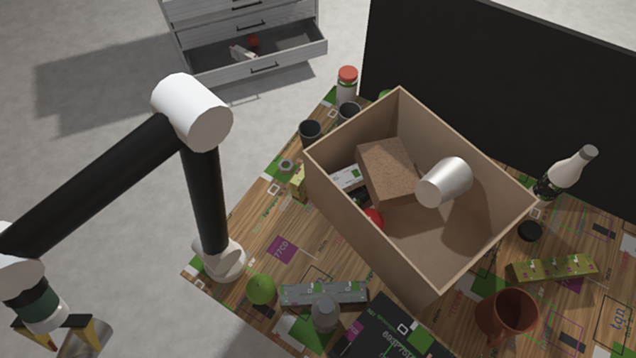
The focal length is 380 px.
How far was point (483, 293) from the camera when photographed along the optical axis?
887 millimetres

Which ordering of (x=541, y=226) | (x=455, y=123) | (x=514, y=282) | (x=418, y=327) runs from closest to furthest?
(x=418, y=327) → (x=514, y=282) → (x=541, y=226) → (x=455, y=123)

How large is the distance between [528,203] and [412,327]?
14.12 inches

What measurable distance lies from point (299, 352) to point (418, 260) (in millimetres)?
354

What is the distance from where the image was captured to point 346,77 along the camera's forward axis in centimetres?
102.6

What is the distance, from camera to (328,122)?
1.135 m

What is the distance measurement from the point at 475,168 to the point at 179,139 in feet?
2.140

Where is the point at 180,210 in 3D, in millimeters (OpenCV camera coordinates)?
(-701, 161, 1916)

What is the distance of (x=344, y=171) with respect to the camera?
36.52 inches

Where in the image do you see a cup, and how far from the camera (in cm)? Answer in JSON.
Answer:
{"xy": [309, 131], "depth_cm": 107.2}

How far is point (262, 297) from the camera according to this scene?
833 mm

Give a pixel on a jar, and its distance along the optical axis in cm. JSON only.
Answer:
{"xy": [346, 84], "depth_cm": 103.9}

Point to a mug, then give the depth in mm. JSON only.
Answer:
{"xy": [510, 311], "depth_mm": 863}

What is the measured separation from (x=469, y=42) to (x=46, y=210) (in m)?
1.081

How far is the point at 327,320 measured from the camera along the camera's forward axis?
2.387ft

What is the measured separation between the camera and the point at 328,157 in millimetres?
923

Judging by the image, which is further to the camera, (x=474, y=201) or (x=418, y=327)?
(x=474, y=201)

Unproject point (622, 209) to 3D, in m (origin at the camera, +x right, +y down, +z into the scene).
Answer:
(1.003, 0.102, 1.234)

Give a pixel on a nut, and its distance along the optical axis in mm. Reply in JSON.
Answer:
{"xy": [284, 163], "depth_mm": 1053}

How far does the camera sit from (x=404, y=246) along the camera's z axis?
94.1cm

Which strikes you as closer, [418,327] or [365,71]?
[418,327]
